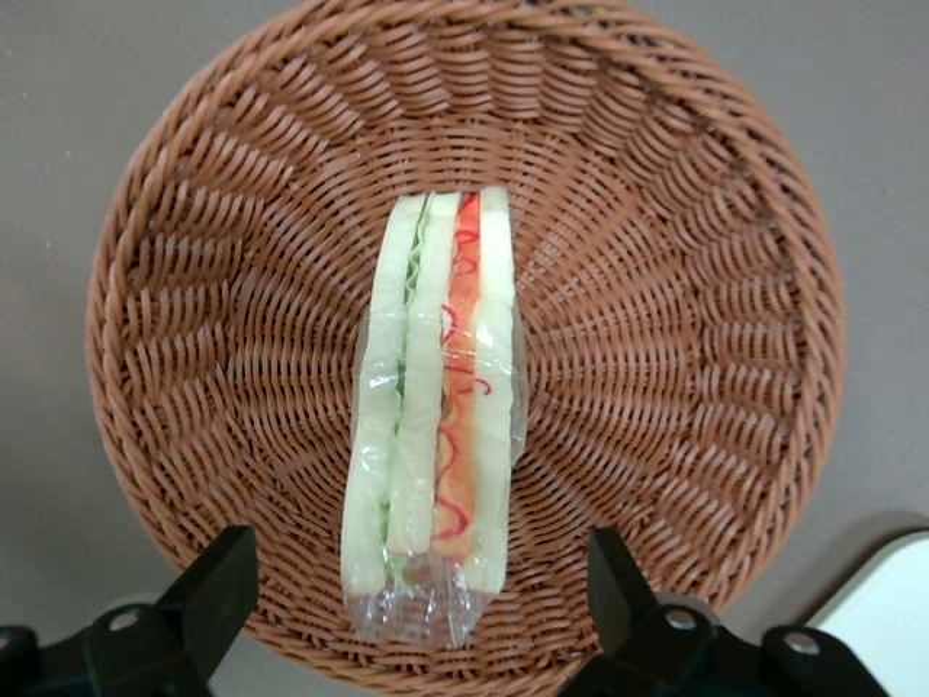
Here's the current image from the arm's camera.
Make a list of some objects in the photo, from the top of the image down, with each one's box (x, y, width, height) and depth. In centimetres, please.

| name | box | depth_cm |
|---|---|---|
| brown wicker basket | [87, 0, 756, 696] | 24.8 |
| wrapped sandwich | [341, 187, 184, 459] | 17.1 |
| white plastic object | [809, 531, 120, 166] | 29.6 |

